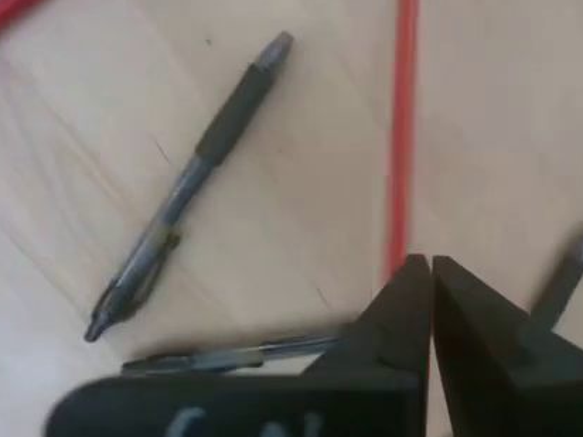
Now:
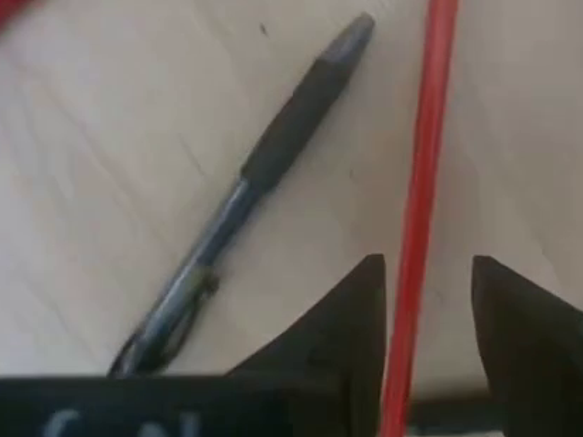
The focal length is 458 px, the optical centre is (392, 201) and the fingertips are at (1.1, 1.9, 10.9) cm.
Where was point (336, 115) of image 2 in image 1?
[267, 106]
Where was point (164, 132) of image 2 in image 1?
[131, 121]
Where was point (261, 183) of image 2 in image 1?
[211, 158]
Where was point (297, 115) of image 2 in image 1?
[238, 107]
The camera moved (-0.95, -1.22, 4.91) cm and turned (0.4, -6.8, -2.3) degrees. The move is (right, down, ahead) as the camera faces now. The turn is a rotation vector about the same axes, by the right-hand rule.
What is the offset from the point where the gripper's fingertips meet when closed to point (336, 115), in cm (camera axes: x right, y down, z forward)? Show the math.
Match in image 1: (267, 106)
Lens distortion: small
With the camera's turn undone = (267, 106) rotated by (-0.4, 6.8, 2.3) degrees = (328, 108)
Parallax in x = 328 - 336 = -8 px, too small to triangulate
Estimated depth ≈ 13.4 cm
Right of the camera = (x - centre x) × depth / focal length = (336 - 392) × 13.4 / 458 = -1.6 cm
Down from the camera = (y - centre y) × depth / focal length = (115 - 201) × 13.4 / 458 = -2.5 cm
From the fingertips = (right, down, depth) - fingertips = (-1.6, -2.5, 13.4) - (1.1, 1.9, 10.9) = (-2.7, -4.4, 2.5) cm
Would the fingertips close on that exact spot? no
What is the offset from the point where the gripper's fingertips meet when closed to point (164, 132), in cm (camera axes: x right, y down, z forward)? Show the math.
Match in image 1: (131, 121)
Lens distortion: small
With the camera's turn undone = (131, 121) rotated by (-0.4, 6.8, 2.3) degrees = (202, 120)
Parallax in x = 202 - 164 = 38 px
Pixels from centre = 202 - 392 = -190 px
Depth = (focal length × move right - pixels from centre × move ahead) / parallax = (458 × (-0.95) - (-190) × 4.91) / 38 = (-435.1 - (-932.9)) / 38 = 497.8 / 38 = 13.1 cm
Right of the camera = (x - centre x) × depth / focal length = (164 - 392) × 13.1 / 458 = -6.5 cm
Down from the camera = (y - centre y) × depth / focal length = (132 - 201) × 13.1 / 458 = -2.0 cm
From the fingertips = (right, down, depth) - fingertips = (-6.5, -2.0, 13.1) - (1.1, 1.9, 10.9) = (-7.6, -3.9, 2.2) cm
Would the fingertips close on that exact spot? no
